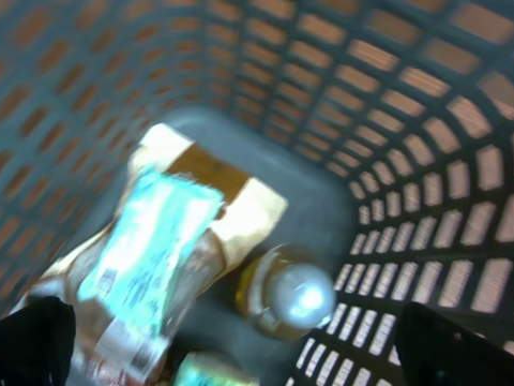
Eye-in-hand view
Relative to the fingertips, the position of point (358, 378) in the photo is lower.
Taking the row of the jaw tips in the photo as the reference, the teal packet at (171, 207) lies above it.
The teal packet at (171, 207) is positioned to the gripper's left.
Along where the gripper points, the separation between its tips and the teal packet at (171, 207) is 173 mm.
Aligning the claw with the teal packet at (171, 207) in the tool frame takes 47 mm to the left and 59 mm down.
